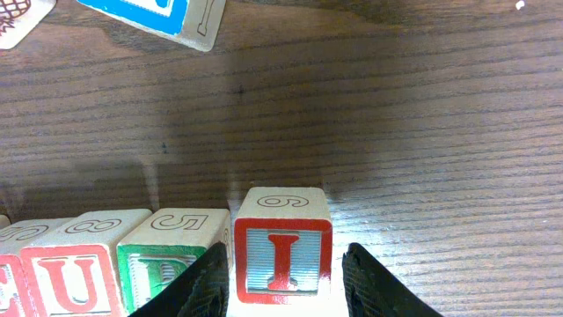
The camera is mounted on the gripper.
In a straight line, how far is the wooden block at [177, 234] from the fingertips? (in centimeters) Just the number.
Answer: 3.6
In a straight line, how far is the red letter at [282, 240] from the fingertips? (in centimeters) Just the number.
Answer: 1.3
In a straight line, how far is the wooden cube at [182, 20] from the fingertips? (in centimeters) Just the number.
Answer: 7.7
